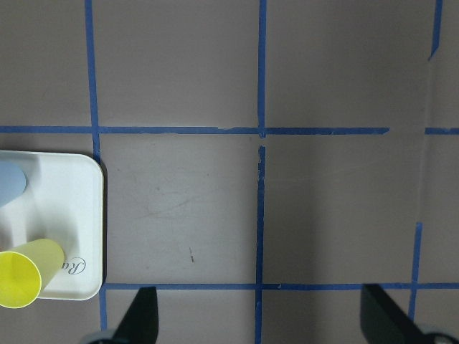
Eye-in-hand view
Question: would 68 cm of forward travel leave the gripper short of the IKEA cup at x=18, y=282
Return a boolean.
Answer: false

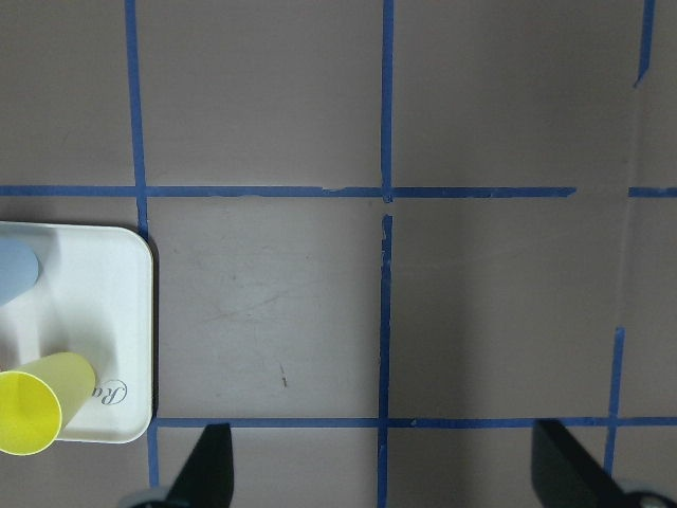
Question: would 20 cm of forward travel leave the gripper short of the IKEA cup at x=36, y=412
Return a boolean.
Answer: true

